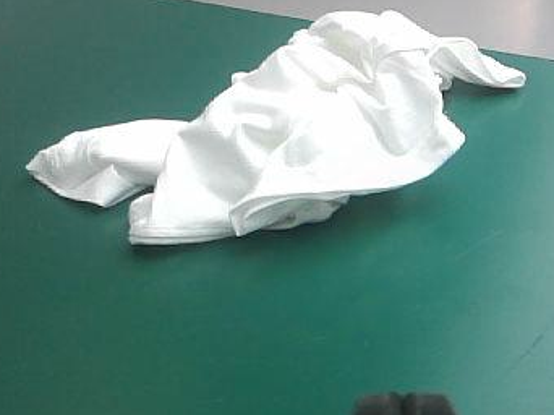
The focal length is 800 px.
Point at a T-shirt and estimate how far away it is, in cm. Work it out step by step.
Location: (297, 128)
Opposite edges: (251, 70), (322, 220)
Size in pixels = sqrt((322 - 251)^2 + (220 - 70)^2) = 166 px
Physical size: about 11.0 cm
Distance = focal length * physical size / size in pixels = 800 * 11.0 / 166 = 53.0 cm
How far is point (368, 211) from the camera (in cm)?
52.2
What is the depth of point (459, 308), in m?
0.440
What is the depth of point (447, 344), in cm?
41.4
